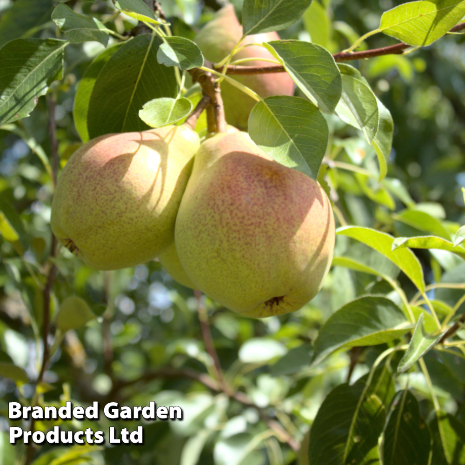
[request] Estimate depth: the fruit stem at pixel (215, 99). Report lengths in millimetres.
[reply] about 363 millimetres
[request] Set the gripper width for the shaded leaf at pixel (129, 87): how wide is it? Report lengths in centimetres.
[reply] about 3.9 centimetres
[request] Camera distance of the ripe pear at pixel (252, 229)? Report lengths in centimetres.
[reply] about 30.8 centimetres
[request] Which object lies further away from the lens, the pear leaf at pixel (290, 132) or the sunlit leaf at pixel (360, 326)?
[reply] the sunlit leaf
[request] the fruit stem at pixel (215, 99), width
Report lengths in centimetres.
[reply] about 0.6 centimetres
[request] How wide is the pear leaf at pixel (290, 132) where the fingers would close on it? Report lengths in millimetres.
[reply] about 38 millimetres
